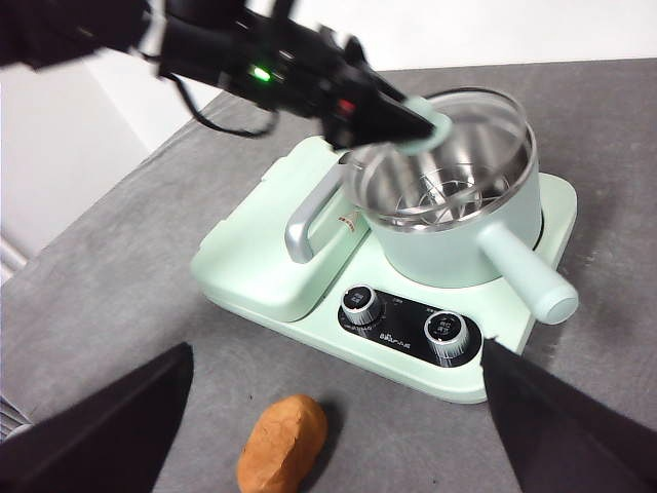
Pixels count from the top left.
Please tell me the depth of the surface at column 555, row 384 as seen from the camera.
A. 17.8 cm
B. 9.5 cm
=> B.
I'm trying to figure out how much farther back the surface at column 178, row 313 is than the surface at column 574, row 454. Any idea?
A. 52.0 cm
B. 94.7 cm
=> A.
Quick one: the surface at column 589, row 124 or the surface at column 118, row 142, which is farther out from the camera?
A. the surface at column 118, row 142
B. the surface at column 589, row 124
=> A.
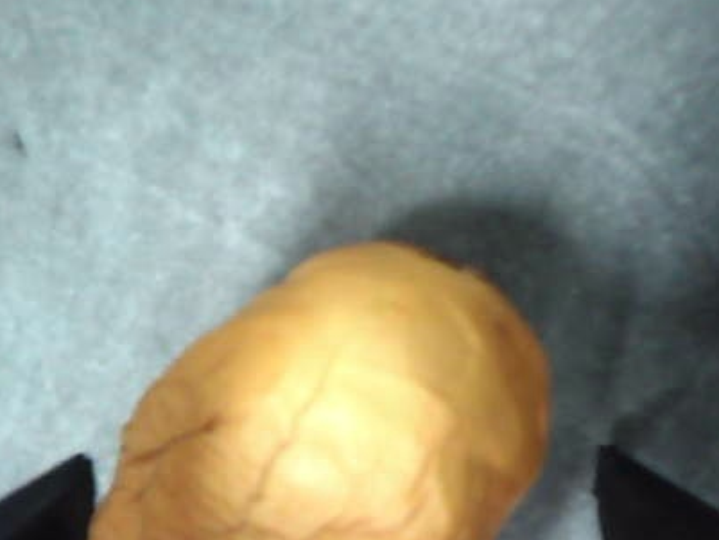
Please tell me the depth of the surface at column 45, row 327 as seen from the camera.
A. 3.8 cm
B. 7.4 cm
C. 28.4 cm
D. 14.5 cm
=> D.
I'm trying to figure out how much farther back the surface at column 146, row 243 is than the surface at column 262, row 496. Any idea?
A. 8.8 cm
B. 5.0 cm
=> B.
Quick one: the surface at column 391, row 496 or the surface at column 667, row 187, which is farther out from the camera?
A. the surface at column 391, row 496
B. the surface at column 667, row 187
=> B.
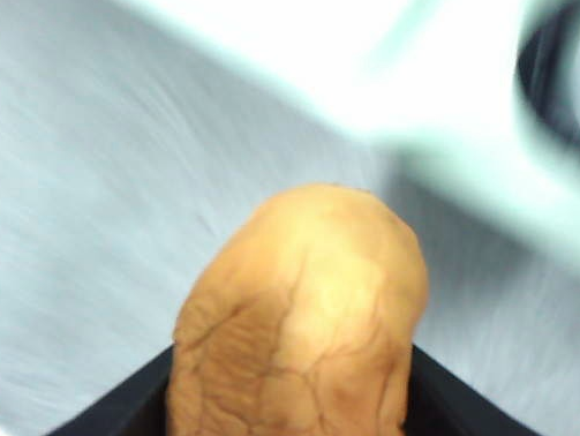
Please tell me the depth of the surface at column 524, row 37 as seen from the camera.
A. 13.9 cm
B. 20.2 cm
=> A.
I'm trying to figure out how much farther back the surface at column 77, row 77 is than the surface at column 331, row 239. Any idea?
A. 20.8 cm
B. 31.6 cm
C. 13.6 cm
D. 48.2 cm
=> C.
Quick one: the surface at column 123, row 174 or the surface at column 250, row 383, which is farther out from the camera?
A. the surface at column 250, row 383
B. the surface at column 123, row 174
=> B.
